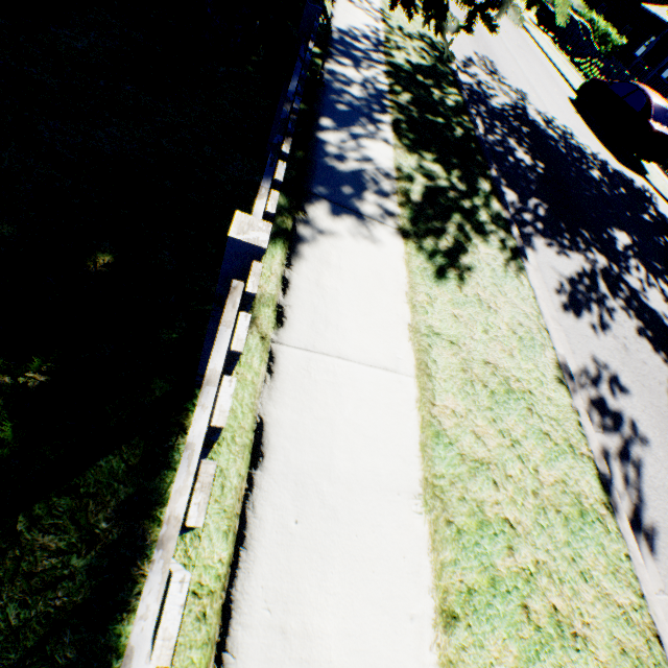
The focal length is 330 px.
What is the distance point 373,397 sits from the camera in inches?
95.5

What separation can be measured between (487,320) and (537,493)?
1.63 metres

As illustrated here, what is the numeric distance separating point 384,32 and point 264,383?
8.63 m

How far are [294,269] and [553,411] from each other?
9.09 feet

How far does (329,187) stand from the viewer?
11.5 ft

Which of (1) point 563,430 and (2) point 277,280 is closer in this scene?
(2) point 277,280

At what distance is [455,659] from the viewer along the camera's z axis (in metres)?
1.80

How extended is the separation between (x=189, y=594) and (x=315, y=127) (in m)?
4.43

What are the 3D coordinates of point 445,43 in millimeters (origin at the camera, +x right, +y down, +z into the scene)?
(1446, -3780, 4344)

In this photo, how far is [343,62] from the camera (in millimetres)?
5414

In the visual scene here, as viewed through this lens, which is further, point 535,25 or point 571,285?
point 535,25

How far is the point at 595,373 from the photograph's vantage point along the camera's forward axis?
4.08m

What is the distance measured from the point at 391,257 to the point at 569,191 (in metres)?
6.61

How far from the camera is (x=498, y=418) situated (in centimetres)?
284

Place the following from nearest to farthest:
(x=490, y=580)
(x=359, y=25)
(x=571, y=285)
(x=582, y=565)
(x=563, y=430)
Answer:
1. (x=490, y=580)
2. (x=582, y=565)
3. (x=563, y=430)
4. (x=571, y=285)
5. (x=359, y=25)

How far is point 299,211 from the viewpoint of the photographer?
3.11 meters

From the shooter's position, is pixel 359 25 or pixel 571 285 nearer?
pixel 571 285

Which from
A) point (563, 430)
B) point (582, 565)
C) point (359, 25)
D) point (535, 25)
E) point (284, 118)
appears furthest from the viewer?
point (535, 25)

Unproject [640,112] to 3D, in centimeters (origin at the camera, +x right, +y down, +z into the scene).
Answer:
(1088, -788, 1187)

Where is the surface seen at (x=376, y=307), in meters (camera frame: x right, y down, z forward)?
(0.37, -0.23, 2.90)

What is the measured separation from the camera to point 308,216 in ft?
10.3

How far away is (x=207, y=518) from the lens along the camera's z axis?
1651 millimetres

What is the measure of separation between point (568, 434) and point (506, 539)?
54.1 inches
